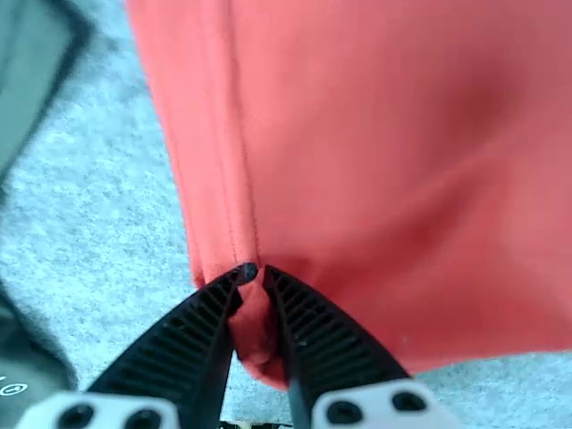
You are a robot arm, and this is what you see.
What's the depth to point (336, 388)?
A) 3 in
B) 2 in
A)
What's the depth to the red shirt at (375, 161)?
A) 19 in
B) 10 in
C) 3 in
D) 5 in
D)
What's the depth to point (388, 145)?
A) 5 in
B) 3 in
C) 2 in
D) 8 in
A)
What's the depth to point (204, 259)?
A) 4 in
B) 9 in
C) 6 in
C)
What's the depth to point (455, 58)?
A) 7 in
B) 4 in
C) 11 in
B)
